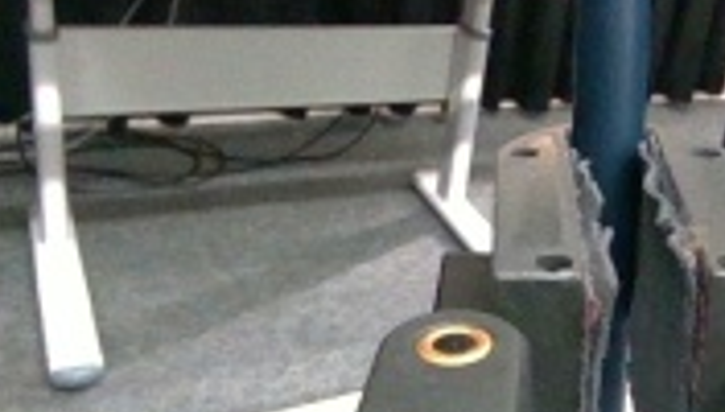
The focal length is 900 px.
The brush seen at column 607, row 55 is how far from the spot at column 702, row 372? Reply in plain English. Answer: The 3D distance between the spot at column 702, row 372 and the brush seen at column 607, row 55 comes to 0.04 m.
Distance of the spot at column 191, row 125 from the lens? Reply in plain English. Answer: The spot at column 191, row 125 lies at roughly 2.18 m from the camera.
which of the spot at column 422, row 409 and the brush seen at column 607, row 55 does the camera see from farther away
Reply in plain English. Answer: Ranking the spot at column 422, row 409 and the brush seen at column 607, row 55 by depth, the farther comes out as the brush seen at column 607, row 55.
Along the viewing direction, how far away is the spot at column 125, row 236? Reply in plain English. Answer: The camera sees the spot at column 125, row 236 at a depth of 1.75 m.
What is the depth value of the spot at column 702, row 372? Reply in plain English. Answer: The spot at column 702, row 372 is at a depth of 0.08 m.
